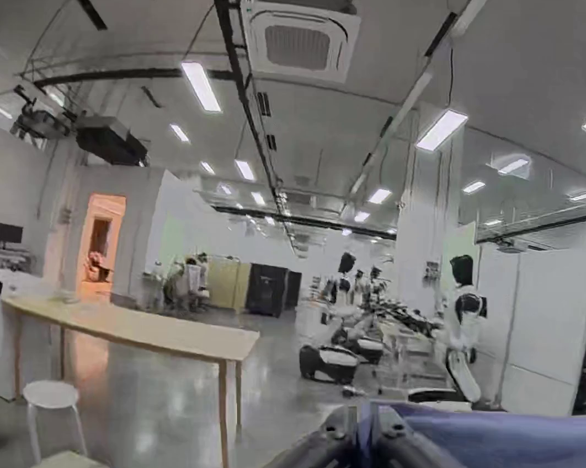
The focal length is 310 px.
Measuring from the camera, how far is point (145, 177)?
672.5 cm

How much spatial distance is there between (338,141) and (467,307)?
6.977 meters

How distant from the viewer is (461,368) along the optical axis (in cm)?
206.1

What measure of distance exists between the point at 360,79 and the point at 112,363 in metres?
6.093

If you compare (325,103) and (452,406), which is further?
(325,103)

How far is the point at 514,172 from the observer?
6772 mm

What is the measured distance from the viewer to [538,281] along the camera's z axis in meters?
2.381

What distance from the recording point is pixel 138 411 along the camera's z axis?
83.74 inches

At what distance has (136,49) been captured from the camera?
17.798 feet

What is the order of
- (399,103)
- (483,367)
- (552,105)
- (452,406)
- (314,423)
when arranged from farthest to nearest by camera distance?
(399,103)
(552,105)
(483,367)
(314,423)
(452,406)

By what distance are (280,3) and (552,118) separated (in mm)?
5799

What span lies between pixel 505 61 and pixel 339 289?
4.555 meters

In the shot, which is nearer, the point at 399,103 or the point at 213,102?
the point at 213,102

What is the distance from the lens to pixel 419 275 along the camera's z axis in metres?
5.442

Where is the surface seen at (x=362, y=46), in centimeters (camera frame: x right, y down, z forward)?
(100.9, -322.2, 468.6)

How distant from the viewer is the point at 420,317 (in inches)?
80.05

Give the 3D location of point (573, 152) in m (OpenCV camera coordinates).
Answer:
(6.474, -2.249, 5.286)

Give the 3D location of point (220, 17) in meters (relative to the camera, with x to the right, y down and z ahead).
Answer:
(-0.873, -2.272, 2.825)

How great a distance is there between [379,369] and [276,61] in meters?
4.123

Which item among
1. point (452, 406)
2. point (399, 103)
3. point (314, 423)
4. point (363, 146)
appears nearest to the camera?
point (452, 406)

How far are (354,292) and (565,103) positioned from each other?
5.370 m

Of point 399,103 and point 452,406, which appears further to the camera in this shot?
point 399,103

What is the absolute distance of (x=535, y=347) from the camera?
2.216 meters
